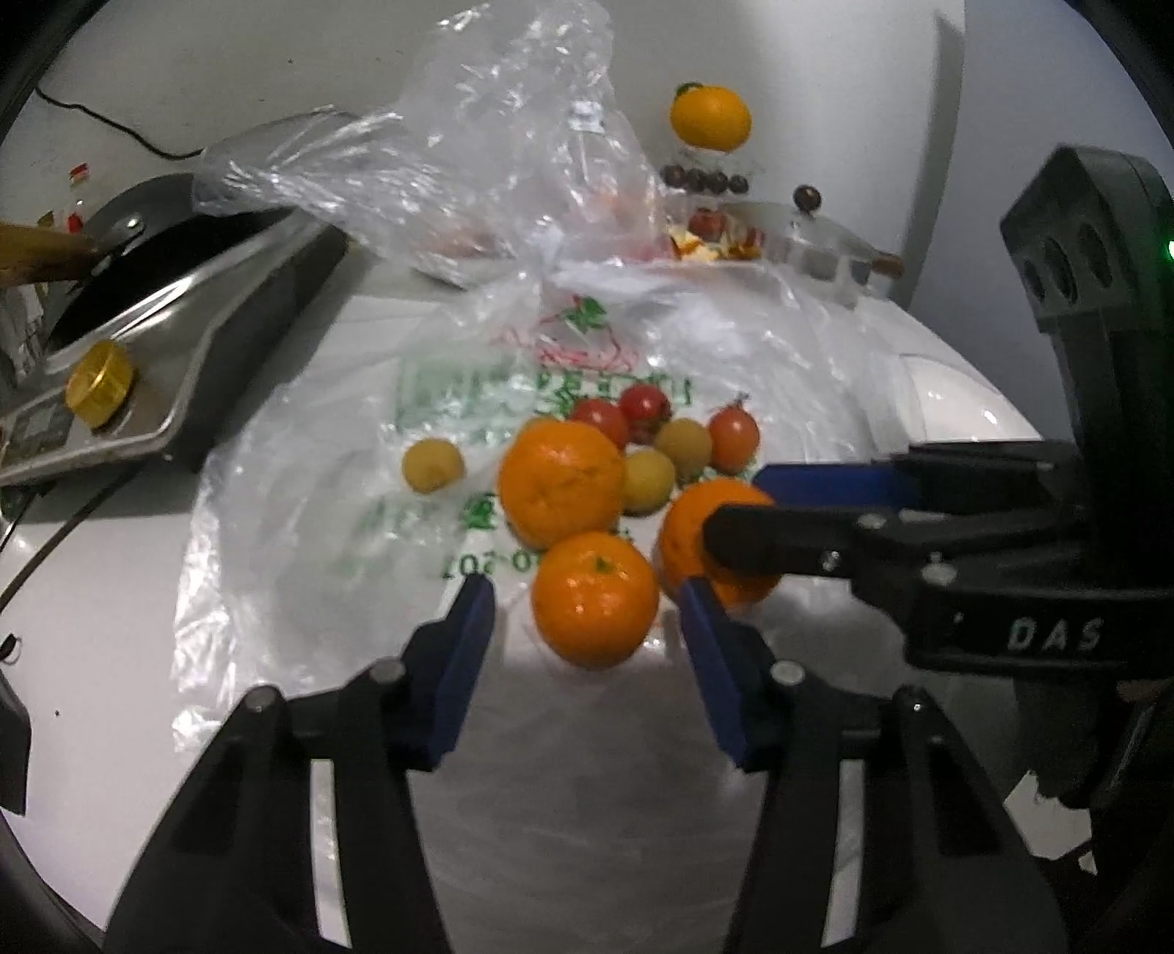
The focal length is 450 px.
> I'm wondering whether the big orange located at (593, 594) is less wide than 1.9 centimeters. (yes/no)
No
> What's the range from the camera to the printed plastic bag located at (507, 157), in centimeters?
It's roughly 24.5 centimeters from the lens.
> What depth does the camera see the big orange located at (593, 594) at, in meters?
Looks like 0.119 meters.
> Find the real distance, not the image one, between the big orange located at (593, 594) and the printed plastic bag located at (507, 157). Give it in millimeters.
About 281 millimeters.
